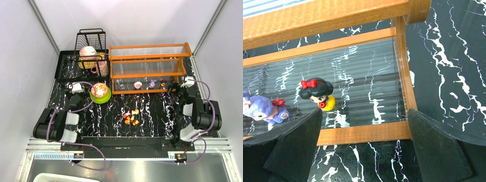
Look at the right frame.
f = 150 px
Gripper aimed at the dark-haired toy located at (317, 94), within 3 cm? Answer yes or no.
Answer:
No
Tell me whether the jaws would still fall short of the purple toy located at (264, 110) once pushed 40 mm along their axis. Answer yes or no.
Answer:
No
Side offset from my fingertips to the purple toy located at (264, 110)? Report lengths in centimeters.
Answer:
12.7 cm to the left
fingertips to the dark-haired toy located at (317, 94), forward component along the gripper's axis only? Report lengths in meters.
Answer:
0.029 m
